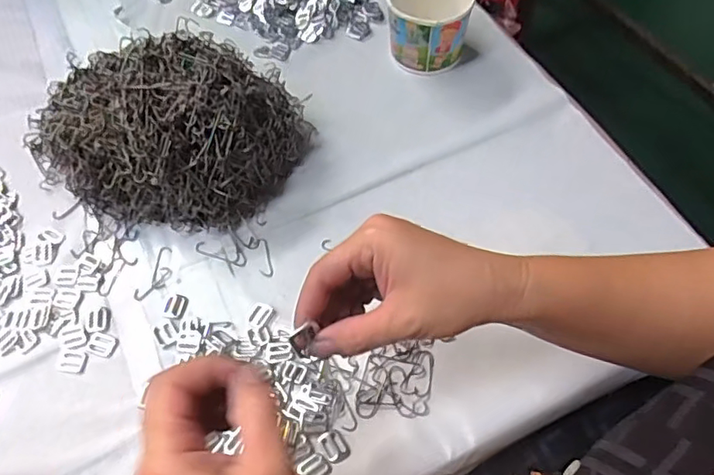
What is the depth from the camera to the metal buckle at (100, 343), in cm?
47.6
